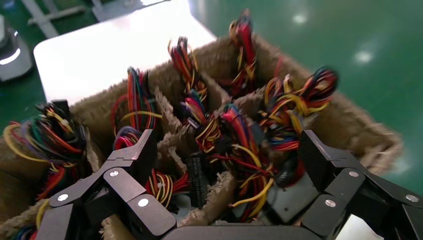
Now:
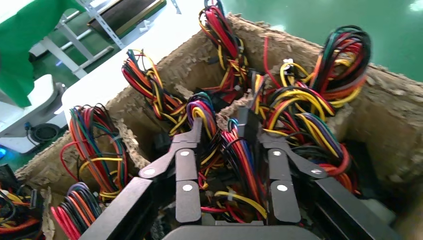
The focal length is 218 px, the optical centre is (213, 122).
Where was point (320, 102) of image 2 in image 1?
[303, 107]
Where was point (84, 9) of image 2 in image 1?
out of view
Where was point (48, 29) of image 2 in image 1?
out of view
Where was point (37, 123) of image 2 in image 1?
out of view
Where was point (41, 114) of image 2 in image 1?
out of view
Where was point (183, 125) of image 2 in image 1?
[200, 103]
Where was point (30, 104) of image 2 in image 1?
out of view
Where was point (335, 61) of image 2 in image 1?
[318, 85]
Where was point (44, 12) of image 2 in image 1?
out of view
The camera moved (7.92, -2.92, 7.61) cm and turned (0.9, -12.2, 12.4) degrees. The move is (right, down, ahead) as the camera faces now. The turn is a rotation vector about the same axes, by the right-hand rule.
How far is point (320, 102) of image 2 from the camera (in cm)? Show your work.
In image 1: (303, 107)
Lens distortion: small
With the camera's turn undone = (303, 107) rotated by (-0.9, 12.2, -12.4) degrees = (357, 82)
Shift in x = 357 − 320 = 37 px
Pixels from centre = 357 − 213 = 144 px
Depth = (focal length × move right − pixels from centre × move ahead) ÷ shift = (218 × 7.92 − 144 × 7.61) ÷ 37 = (1726.56 − 1095.84) ÷ 37 = 630.72 ÷ 37 = 17.0 cm
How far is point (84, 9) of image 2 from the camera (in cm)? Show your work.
In image 1: out of view, so can't triangulate
Depth by eye ≈ 117.1 cm
